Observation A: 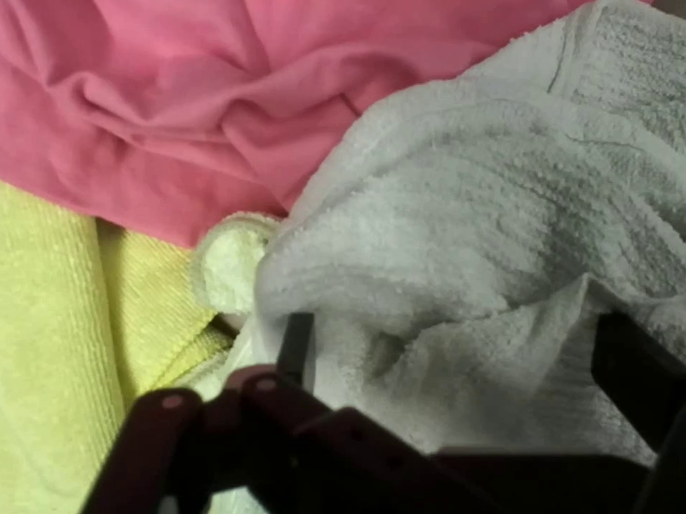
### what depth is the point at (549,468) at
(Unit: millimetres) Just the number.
91

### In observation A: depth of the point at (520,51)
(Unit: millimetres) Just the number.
181

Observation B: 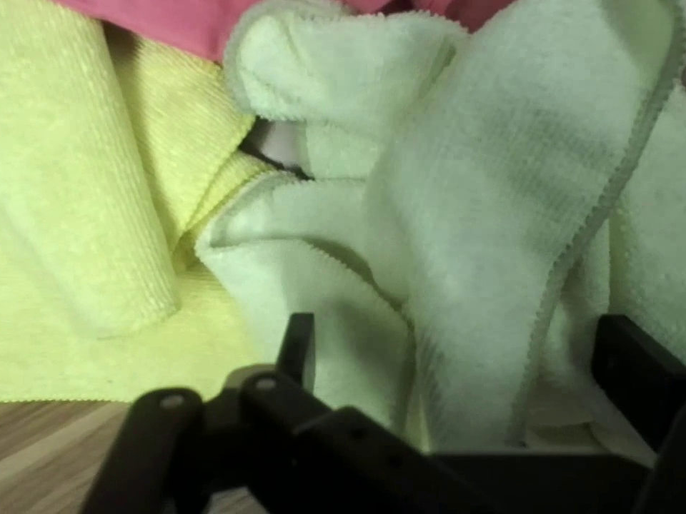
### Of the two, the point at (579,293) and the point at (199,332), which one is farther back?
point at (199,332)

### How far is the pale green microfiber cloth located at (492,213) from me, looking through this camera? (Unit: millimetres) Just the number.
134

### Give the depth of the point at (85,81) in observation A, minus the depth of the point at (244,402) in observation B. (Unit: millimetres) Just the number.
47

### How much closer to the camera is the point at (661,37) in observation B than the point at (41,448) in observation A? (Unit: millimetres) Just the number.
78

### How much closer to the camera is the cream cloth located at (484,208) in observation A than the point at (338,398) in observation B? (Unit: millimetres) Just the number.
27

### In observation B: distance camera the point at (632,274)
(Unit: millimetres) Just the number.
140

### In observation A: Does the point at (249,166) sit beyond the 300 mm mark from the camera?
Nope.

